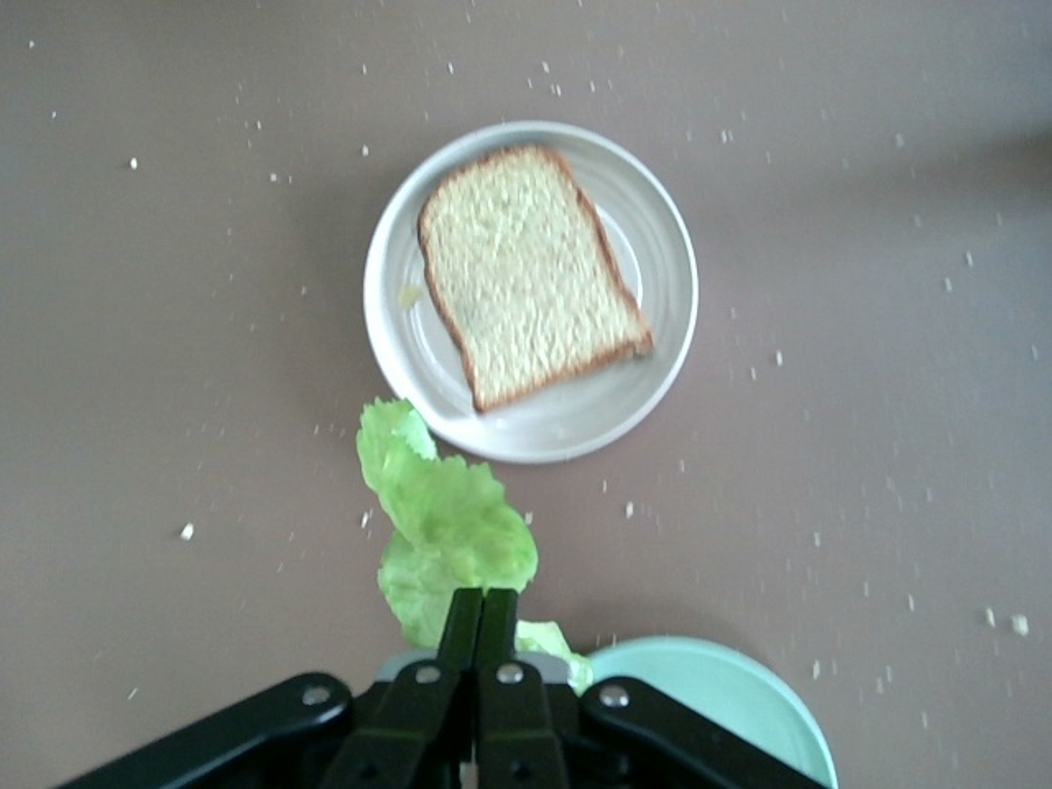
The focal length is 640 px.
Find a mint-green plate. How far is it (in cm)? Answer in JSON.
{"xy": [740, 709], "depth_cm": 38.8}
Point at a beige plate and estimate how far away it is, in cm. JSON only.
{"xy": [658, 247], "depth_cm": 37.4}
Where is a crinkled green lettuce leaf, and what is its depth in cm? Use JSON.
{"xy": [446, 518], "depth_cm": 16.3}
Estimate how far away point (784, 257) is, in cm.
38.4
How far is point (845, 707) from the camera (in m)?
0.39
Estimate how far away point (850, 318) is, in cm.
38.2
